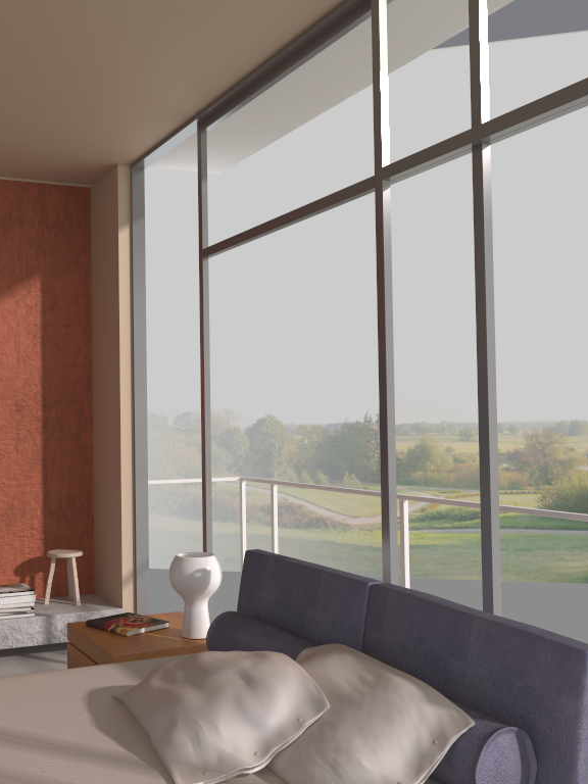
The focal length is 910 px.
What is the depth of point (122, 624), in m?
3.98
